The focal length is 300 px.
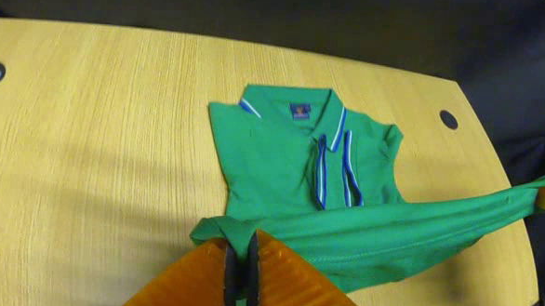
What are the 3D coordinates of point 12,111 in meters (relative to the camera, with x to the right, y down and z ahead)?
(-0.299, -0.047, 0.244)

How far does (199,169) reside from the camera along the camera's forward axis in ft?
1.00

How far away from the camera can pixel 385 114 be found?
18.00 inches

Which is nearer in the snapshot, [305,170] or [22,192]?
[22,192]

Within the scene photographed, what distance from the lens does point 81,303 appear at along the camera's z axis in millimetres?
191

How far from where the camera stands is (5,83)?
0.822ft

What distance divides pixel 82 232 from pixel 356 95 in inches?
16.68

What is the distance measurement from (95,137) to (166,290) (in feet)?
0.80

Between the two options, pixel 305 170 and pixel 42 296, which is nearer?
pixel 42 296

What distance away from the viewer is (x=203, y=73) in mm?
373

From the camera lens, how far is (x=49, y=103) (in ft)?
0.89

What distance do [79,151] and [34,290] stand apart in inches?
6.67

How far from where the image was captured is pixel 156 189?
27.5 centimetres

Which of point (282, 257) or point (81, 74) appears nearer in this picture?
point (282, 257)

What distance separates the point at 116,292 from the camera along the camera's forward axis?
8.38 inches

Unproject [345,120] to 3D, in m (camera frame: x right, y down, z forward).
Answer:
(0.101, -0.050, 0.401)

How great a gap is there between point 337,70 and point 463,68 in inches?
11.39

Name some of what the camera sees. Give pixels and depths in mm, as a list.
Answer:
- green polo shirt (302, 159): 351 mm
